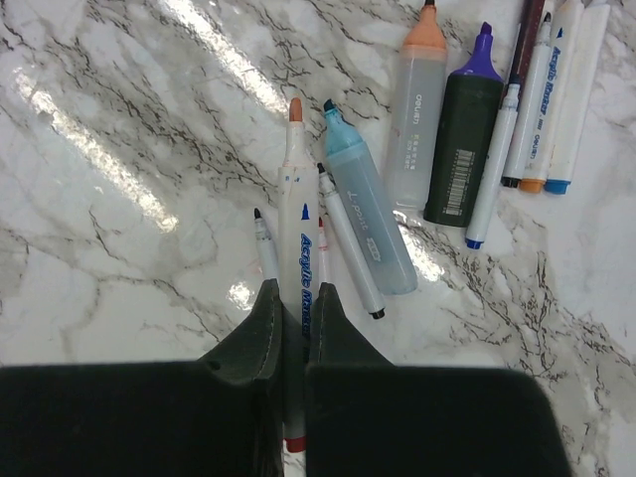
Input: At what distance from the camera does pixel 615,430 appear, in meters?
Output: about 0.236 meters
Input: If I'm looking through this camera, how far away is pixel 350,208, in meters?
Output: about 0.197 meters
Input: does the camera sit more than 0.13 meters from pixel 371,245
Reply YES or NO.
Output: YES
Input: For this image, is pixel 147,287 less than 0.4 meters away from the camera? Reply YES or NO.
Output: YES
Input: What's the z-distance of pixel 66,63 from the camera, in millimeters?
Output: about 191 millimeters
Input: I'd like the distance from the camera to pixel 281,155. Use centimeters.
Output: about 20.3 centimeters
